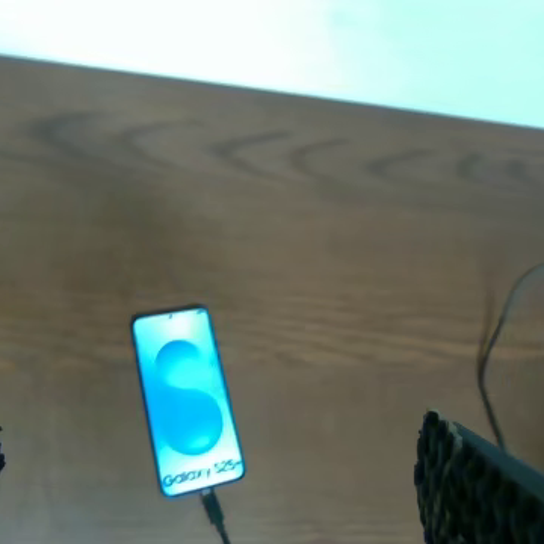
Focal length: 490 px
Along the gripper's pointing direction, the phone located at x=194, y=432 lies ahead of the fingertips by 251mm.
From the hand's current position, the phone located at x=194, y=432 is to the left.
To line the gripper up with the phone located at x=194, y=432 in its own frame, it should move 16mm to the left and 241mm down.
